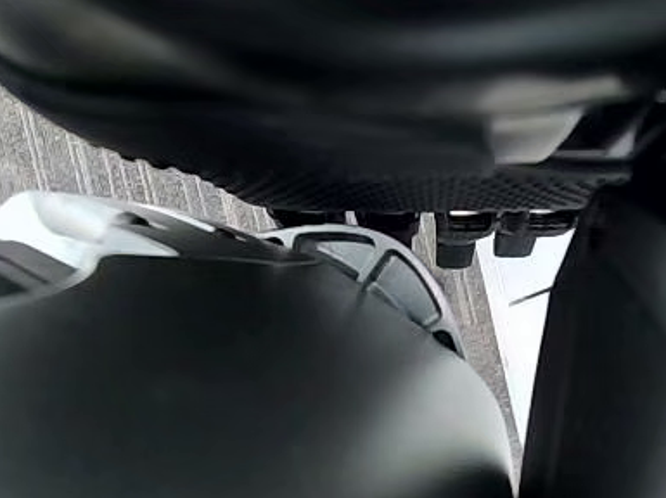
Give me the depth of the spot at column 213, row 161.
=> 0.072m
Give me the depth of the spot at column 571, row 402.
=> 0.055m
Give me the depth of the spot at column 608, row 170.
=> 0.059m
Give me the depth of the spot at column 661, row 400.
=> 0.041m
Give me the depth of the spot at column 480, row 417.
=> 0.087m
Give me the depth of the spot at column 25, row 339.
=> 0.068m
